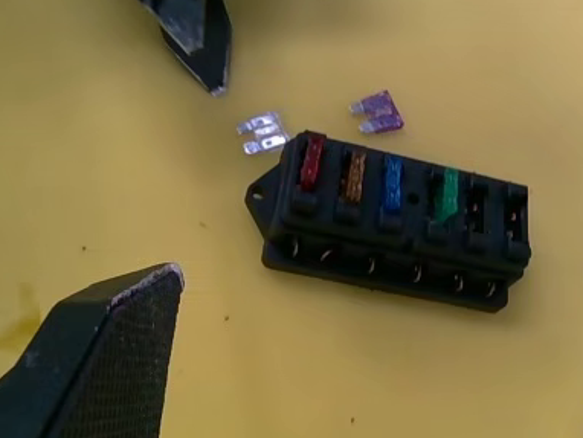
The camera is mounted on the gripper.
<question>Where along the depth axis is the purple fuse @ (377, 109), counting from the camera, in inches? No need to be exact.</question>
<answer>approx. 10 inches</answer>
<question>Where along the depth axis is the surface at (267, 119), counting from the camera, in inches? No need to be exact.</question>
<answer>approx. 10 inches</answer>
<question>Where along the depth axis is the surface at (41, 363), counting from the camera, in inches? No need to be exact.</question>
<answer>approx. 3 inches</answer>
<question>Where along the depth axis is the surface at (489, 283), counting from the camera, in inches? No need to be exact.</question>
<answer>approx. 9 inches</answer>
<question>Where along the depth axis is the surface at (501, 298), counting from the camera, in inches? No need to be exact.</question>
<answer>approx. 9 inches</answer>
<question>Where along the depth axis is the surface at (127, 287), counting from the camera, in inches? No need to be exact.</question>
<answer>approx. 3 inches</answer>
